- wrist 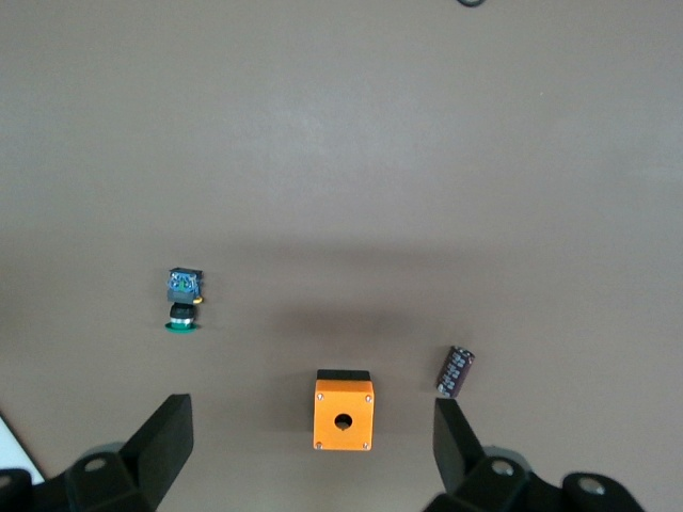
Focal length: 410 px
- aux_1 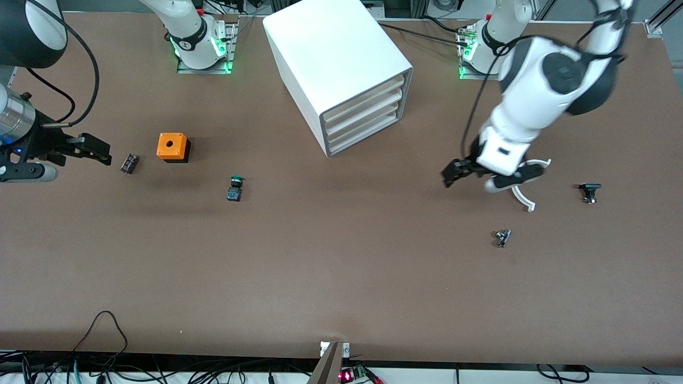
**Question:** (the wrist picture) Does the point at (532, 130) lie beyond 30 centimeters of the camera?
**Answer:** yes

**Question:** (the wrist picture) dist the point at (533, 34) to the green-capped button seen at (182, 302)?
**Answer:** 53.2 centimeters

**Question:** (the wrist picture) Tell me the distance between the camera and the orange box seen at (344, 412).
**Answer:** 50.0 centimeters

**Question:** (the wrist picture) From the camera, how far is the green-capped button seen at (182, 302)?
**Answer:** 50.9 centimeters

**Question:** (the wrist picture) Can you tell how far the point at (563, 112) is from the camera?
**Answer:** 50.4 centimeters

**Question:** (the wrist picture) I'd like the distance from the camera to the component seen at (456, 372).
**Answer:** 53.5 centimeters

